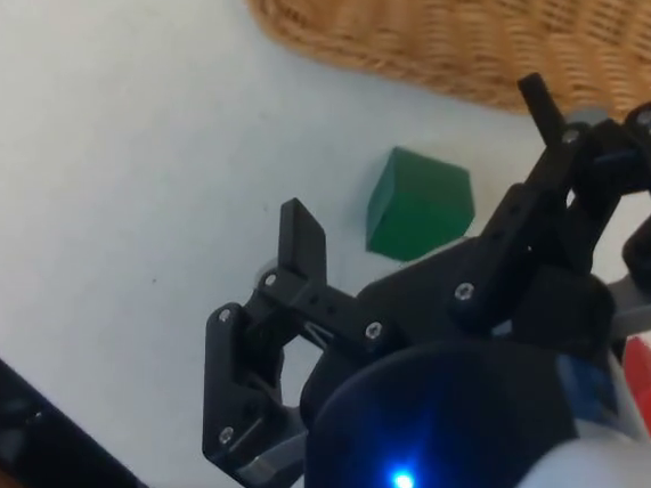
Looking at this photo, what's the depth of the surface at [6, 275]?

52.3 cm

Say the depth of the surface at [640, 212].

44.4 cm

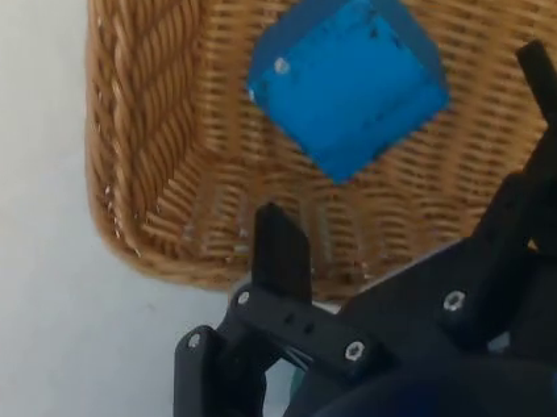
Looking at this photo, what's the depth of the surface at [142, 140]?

29.6 cm

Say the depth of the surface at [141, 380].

44.0 cm

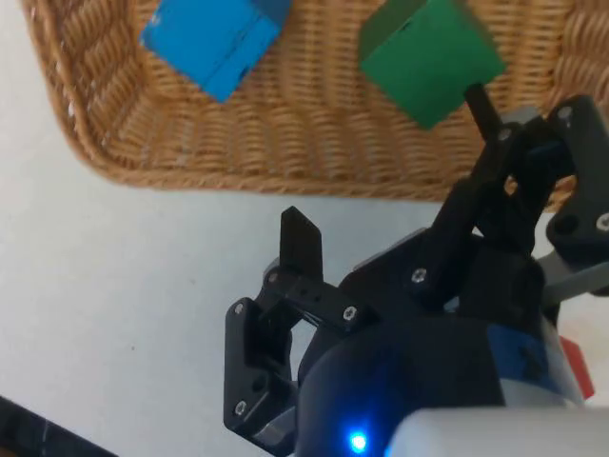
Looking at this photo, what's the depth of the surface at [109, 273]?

47.3 cm

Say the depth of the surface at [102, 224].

43.8 cm

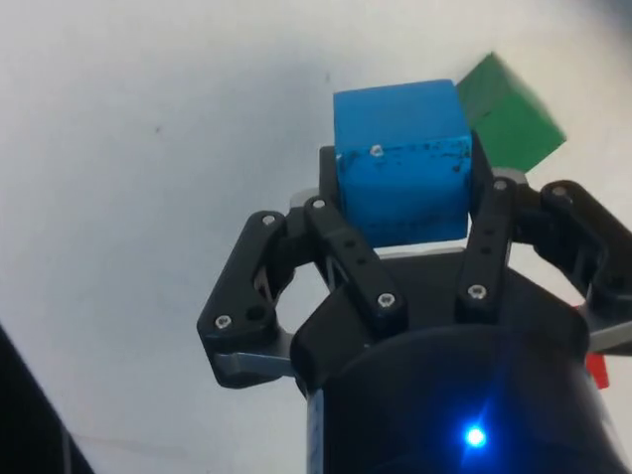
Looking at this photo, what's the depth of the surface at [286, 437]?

61.1 cm

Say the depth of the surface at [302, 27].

35.2 cm

